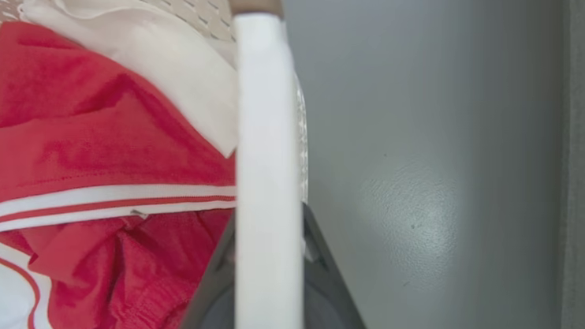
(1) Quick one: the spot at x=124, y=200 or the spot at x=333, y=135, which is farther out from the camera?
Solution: It's the spot at x=333, y=135.
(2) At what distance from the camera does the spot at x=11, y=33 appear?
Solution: Looks like 16.9 centimeters.
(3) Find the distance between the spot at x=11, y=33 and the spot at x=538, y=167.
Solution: Roughly 30.5 centimeters.
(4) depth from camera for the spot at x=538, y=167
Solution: Close to 25.4 centimeters.
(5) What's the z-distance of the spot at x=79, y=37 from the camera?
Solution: Somewhere near 17.5 centimeters.
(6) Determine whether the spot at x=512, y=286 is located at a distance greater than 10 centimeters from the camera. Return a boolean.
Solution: True
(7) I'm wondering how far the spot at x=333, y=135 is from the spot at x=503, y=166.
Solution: I get 10.9 centimeters.
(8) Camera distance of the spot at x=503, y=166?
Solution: Its depth is about 25.9 centimeters.
